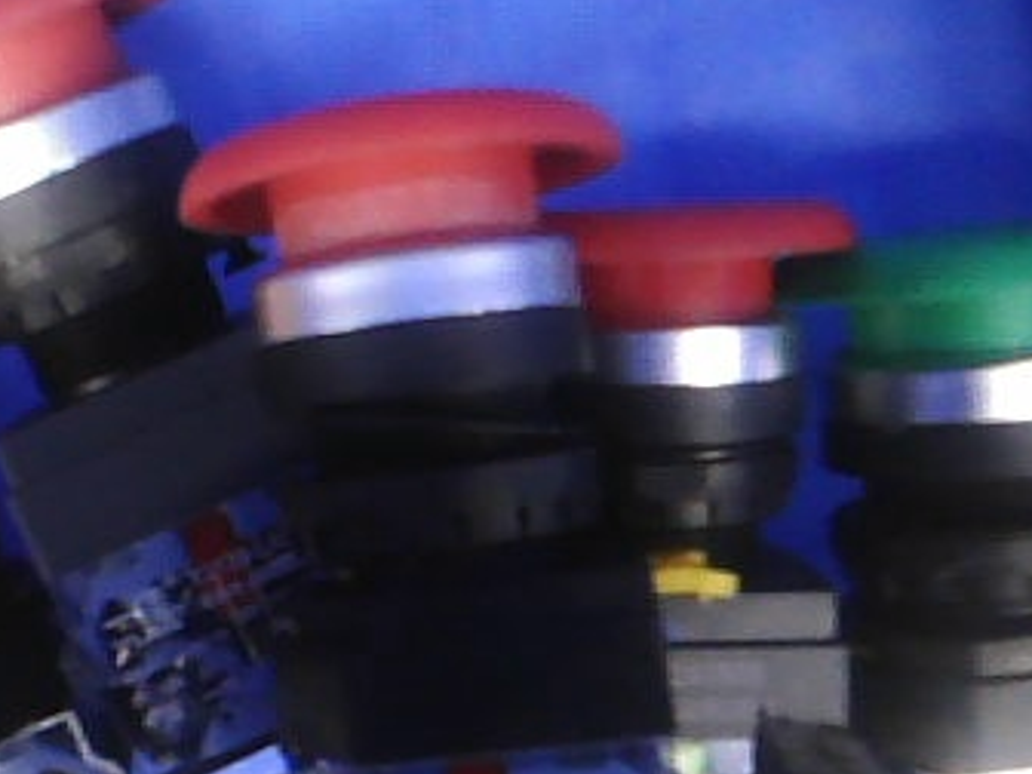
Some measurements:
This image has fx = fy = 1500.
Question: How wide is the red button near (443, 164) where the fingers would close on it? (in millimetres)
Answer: 12 millimetres

